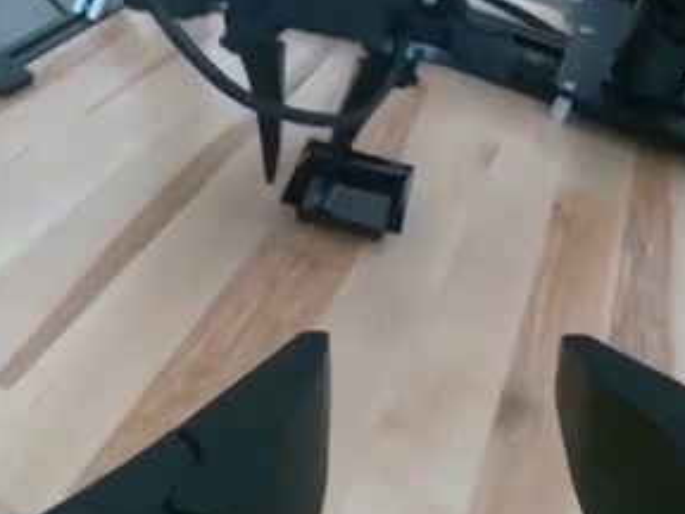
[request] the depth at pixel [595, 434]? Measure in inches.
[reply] about 3.6 in
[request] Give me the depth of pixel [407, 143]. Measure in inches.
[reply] about 18.8 in
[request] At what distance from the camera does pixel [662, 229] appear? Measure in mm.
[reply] about 459 mm
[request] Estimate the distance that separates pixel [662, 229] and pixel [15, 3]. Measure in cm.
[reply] about 228.5 cm
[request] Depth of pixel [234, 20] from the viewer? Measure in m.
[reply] about 0.351 m
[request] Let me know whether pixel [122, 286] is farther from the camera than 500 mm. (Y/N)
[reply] N
